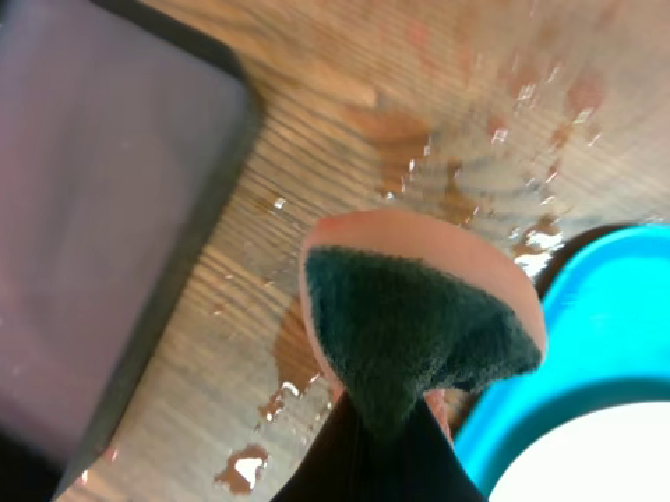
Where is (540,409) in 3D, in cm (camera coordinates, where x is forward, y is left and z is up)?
(22.9, -10.9, -8.4)

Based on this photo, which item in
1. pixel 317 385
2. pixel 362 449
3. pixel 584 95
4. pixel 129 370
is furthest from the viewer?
pixel 129 370

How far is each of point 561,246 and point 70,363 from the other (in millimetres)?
292

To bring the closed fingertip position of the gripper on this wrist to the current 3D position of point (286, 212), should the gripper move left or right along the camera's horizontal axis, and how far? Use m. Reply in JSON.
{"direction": "left", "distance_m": 0.035}

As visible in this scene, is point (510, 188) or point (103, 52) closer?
point (510, 188)

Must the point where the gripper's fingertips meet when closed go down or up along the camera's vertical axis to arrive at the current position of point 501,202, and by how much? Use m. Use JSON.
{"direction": "up", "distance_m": 0.059}

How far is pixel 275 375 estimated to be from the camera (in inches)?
10.36

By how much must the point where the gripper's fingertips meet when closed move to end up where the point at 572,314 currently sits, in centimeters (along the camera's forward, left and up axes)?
(12.9, -11.5, 0.1)

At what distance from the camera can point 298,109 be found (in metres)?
0.256

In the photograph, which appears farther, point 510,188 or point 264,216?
point 264,216

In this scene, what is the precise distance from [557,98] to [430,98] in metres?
0.066

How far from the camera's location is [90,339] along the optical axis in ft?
0.931

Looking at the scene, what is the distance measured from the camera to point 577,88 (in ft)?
0.728

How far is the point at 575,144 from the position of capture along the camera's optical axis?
0.223m

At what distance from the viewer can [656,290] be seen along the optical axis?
21.5 centimetres

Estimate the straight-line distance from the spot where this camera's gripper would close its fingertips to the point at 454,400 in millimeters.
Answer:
163

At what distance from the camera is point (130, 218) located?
27.5 centimetres

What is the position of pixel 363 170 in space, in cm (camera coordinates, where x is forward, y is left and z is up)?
(24.8, -1.6, 4.4)

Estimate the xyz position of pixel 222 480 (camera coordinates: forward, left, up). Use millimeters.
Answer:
(273, 66, -135)

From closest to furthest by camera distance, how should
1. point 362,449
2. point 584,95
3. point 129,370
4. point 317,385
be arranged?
point 362,449
point 584,95
point 317,385
point 129,370

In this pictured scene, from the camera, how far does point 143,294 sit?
275mm

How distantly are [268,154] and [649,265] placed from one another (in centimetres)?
21.1

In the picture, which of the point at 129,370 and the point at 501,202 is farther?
the point at 129,370

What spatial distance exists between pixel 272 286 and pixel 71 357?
133mm

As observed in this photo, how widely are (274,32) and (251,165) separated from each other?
75 millimetres

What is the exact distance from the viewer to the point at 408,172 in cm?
24.3

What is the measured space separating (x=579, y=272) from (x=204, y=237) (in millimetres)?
206
